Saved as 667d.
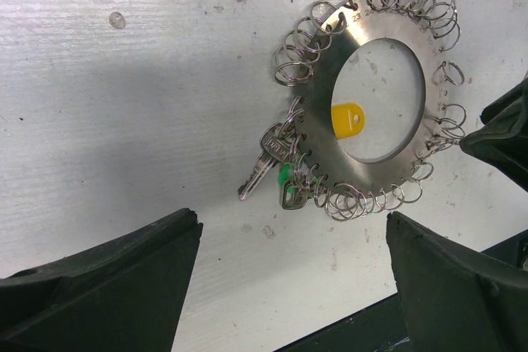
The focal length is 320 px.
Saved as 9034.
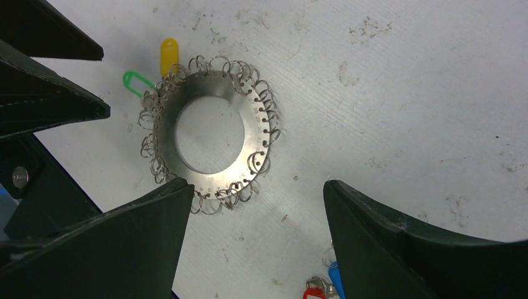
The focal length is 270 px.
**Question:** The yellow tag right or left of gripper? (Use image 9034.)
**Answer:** left

